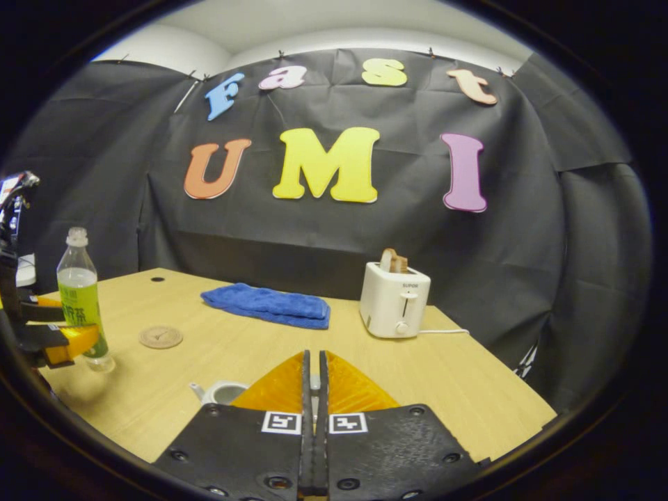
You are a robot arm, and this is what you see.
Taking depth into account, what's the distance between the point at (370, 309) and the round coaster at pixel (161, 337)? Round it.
about 47 centimeters

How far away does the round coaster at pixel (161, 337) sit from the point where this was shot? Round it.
about 30 centimeters

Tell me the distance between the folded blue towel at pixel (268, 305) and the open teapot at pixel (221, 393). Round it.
about 38 centimeters

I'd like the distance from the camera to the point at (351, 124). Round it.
about 66 centimeters

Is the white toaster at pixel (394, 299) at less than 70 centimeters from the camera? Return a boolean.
true

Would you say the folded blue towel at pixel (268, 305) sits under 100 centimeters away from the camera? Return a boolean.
true

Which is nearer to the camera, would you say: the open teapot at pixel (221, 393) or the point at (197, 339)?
the open teapot at pixel (221, 393)

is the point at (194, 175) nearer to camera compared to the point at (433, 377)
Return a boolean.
false

